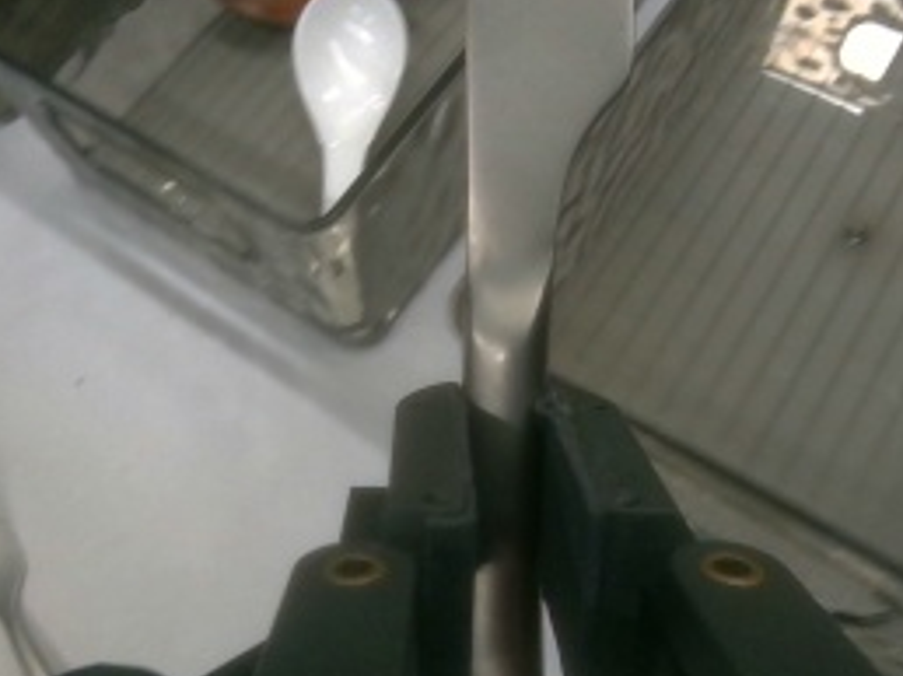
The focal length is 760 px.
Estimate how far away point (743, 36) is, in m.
0.29
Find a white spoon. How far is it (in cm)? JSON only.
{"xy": [348, 29], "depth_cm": 28.5}
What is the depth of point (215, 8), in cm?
31.7
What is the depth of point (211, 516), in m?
0.24
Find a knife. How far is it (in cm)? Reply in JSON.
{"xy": [551, 40], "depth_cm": 7.9}
